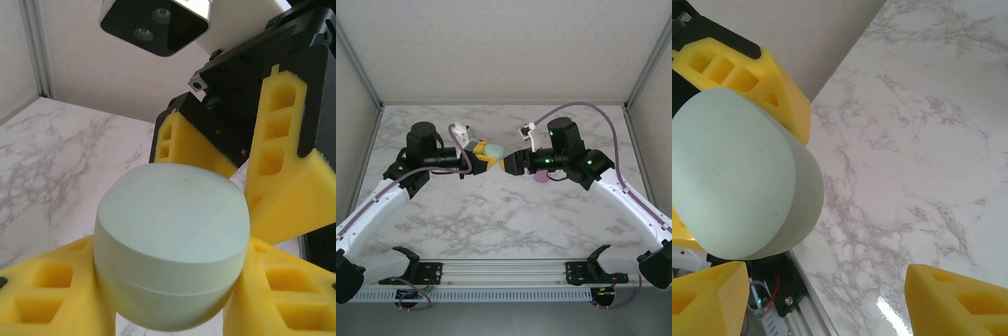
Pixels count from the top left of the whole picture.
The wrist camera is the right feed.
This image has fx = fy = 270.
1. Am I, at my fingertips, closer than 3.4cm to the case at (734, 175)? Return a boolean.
false
